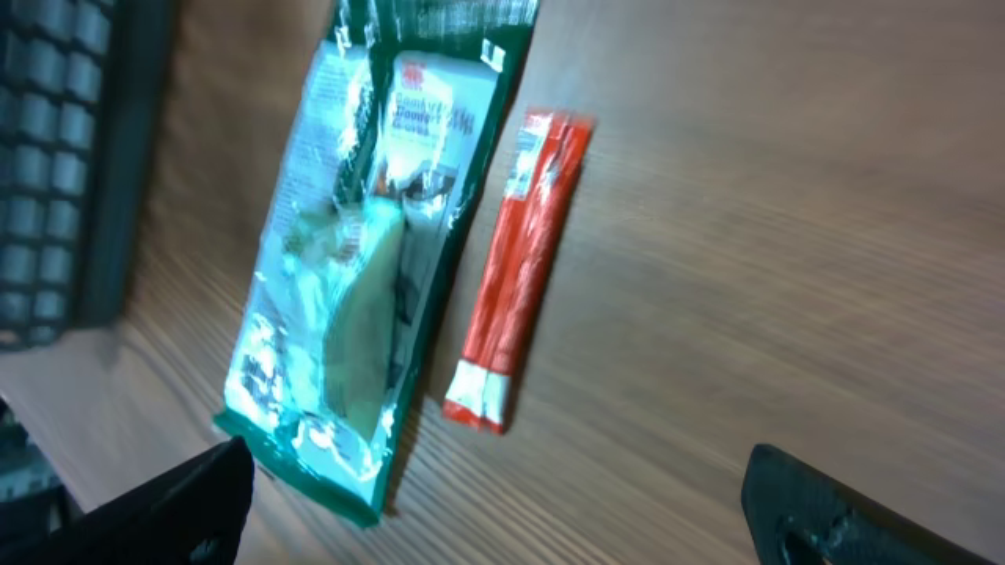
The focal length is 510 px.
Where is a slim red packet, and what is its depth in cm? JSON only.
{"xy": [553, 138], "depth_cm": 23.5}
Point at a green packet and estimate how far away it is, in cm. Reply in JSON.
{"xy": [416, 63], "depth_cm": 26.9}
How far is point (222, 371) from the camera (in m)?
0.366
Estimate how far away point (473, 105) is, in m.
0.253
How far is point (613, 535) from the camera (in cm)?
22.1
